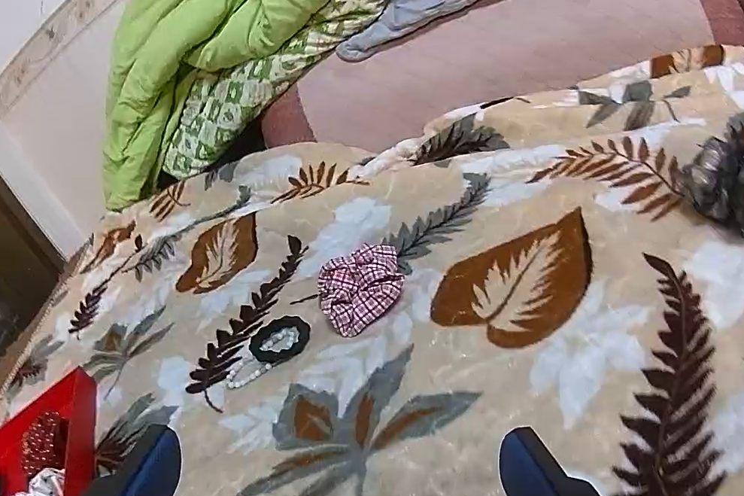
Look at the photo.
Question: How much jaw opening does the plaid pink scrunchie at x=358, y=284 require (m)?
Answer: 0.074 meters

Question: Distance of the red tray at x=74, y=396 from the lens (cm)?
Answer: 44.5 centimeters

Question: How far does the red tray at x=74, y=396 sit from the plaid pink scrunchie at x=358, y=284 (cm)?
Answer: 33.6 centimeters

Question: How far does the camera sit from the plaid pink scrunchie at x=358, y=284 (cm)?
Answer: 39.1 centimeters

